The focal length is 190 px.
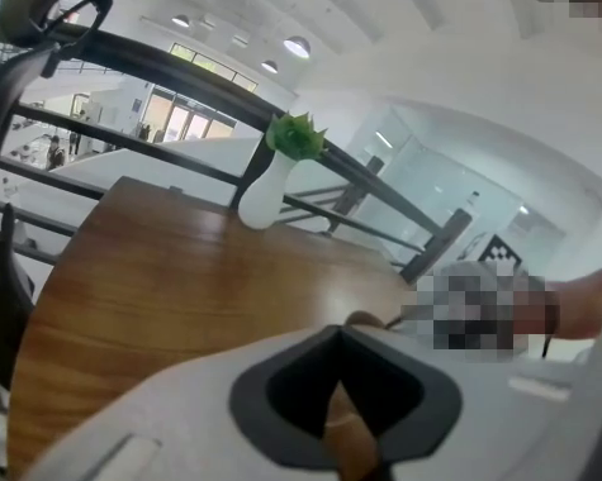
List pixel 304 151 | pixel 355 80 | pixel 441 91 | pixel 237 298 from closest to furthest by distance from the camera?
pixel 237 298 → pixel 304 151 → pixel 441 91 → pixel 355 80

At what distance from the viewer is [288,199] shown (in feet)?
2.26

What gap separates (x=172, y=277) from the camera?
282mm

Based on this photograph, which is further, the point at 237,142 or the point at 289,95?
the point at 289,95

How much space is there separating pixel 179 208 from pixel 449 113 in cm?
276.9

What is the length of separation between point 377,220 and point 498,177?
2.79 meters

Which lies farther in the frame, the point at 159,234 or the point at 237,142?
the point at 237,142

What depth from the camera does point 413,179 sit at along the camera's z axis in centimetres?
388.0

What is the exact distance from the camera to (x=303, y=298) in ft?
1.33

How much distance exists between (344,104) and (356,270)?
4397mm

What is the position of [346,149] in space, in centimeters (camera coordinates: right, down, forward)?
(83.1, -173.0, 333.9)

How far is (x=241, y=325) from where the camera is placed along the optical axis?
28.4cm

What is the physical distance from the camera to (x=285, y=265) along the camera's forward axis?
465 mm

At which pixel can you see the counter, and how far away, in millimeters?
(169, 280), 274 millimeters

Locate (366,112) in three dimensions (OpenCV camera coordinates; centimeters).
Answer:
(117.4, -244.2, 303.4)

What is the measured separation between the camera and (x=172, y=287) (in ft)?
0.88

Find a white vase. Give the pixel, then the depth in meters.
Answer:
[261, 193], 0.467 meters

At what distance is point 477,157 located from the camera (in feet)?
8.68

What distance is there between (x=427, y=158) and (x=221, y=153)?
14.069 feet
